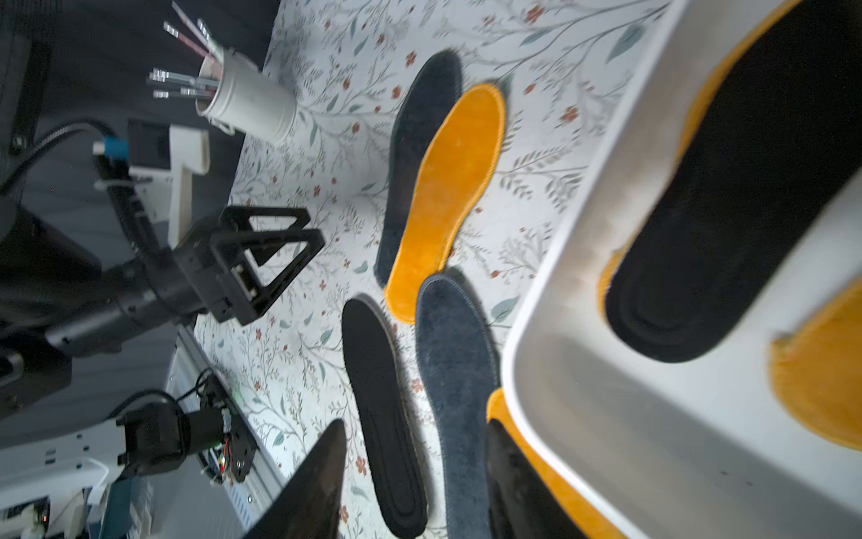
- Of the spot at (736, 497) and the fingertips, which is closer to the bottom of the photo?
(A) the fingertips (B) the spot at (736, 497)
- (B) the spot at (736, 497)
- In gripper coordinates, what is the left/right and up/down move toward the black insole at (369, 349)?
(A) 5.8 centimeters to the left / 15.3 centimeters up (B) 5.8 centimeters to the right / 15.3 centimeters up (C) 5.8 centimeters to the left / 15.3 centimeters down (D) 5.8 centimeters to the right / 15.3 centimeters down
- (C) 5.8 centimeters to the left / 15.3 centimeters down
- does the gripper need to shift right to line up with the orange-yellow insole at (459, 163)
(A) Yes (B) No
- (A) Yes
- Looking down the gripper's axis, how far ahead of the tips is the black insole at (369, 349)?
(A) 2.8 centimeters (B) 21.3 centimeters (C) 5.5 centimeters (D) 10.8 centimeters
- (B) 21.3 centimeters
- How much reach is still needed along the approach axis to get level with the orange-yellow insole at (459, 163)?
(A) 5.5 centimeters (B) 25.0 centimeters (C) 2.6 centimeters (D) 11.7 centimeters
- (B) 25.0 centimeters
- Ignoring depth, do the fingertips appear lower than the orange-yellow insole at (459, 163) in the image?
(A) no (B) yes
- (B) yes
